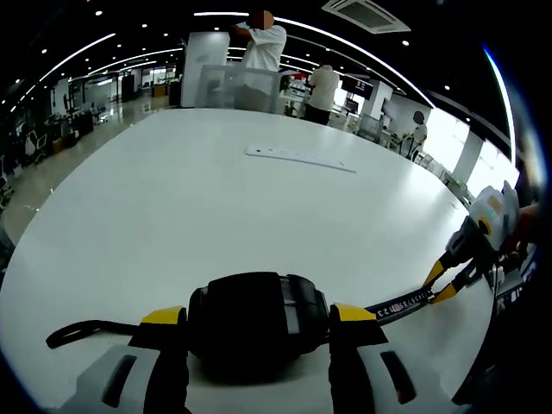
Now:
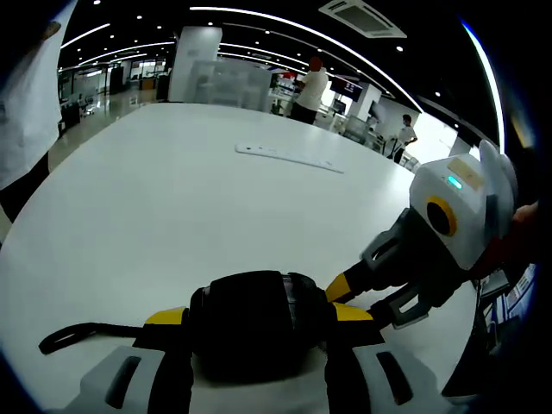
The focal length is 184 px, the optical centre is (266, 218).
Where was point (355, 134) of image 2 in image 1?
[370, 133]
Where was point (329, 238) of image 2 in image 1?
[340, 239]
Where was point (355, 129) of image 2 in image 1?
[369, 128]
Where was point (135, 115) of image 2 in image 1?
[146, 122]
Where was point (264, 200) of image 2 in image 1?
[273, 201]
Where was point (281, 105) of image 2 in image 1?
[294, 107]
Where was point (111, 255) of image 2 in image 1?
[120, 256]
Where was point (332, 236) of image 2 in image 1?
[343, 237]
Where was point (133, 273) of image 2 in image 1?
[140, 274]
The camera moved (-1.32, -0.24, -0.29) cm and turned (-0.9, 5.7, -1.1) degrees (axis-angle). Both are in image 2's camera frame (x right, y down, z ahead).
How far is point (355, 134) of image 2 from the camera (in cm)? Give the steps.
Match in image 1: (370, 133)
Lens distortion: too large to triangulate
Depth by eye ≈ 356.3 cm
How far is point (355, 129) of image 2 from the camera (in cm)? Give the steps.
Match in image 1: (369, 128)
Lens distortion: too large to triangulate
Depth by eye ≈ 351.2 cm
